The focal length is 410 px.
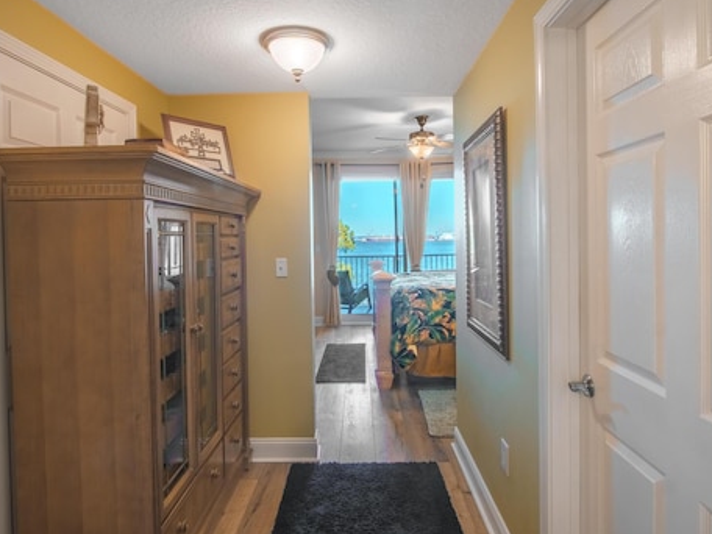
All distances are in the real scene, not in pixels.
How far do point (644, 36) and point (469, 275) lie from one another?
1.47 meters

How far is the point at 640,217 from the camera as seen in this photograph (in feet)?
3.20

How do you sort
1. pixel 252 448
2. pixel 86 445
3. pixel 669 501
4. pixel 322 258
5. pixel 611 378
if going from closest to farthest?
pixel 669 501, pixel 611 378, pixel 86 445, pixel 252 448, pixel 322 258

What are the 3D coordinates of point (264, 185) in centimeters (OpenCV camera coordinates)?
(-58, -54, 268)

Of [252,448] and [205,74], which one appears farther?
[252,448]

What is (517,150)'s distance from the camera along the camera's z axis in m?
1.54

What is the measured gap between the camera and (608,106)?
1.11 meters

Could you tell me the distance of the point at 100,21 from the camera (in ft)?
5.78

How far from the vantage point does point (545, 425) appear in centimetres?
133

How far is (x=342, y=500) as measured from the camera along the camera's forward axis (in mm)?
2269

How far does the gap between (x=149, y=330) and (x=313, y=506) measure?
1372mm

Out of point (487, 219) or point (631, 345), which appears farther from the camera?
point (487, 219)

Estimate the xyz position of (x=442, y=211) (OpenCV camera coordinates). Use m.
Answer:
(1.53, -0.97, 6.99)

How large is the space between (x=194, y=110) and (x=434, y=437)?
2.74 metres

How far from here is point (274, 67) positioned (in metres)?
2.22

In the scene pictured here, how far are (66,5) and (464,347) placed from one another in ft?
8.25

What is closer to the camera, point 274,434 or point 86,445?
point 86,445

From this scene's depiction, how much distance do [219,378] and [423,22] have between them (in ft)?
6.48

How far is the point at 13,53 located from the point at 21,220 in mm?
634

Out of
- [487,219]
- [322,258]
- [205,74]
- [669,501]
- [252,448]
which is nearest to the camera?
[669,501]

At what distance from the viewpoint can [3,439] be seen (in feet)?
5.09

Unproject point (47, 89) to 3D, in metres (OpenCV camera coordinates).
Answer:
(-1.24, -0.72, 1.71)

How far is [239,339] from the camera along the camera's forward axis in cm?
254
